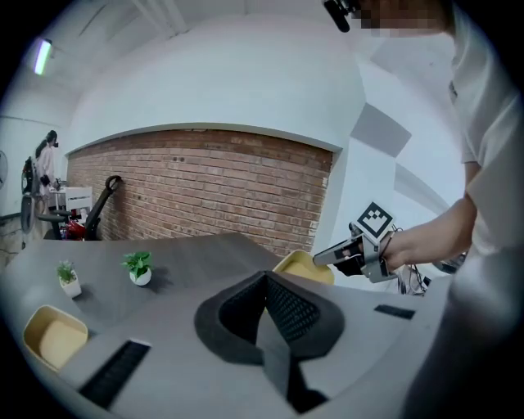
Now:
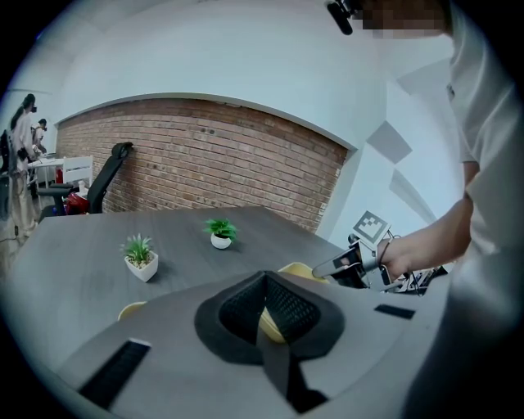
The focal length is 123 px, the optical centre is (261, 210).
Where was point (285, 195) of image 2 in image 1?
[263, 217]
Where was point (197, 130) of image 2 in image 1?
[170, 160]
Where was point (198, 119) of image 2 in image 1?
[170, 149]
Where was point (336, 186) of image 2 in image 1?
[325, 198]
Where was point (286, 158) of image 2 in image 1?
[258, 175]
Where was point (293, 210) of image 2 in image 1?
[276, 234]
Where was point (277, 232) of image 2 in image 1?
[229, 268]
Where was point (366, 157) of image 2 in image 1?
[353, 155]
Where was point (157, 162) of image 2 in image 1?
[141, 193]
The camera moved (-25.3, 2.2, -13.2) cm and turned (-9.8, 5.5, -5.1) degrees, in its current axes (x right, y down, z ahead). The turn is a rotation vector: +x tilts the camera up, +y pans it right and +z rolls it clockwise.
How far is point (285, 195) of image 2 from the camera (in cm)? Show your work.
Same point in image 1: (263, 217)
Lens distortion: small
With the camera's turn undone = (263, 217) rotated by (9.8, -5.5, 5.1) degrees = (251, 196)
Disparity in x = 251 − 285 = -34 px
Pixels from centre = 251 − 261 = -10 px
Depth = (focal length × move right − pixels from centre × move ahead) / disparity = (123 × (-25.3) − (-10) × (-13.2)) / (-34) = (-3111.9 − 132) / (-34) = -3243.9 / (-34) = 95.4 cm
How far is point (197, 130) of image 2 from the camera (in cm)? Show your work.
Same point in image 1: (170, 160)
Lens distortion: too large to triangulate
Depth ≈ 77.9 cm
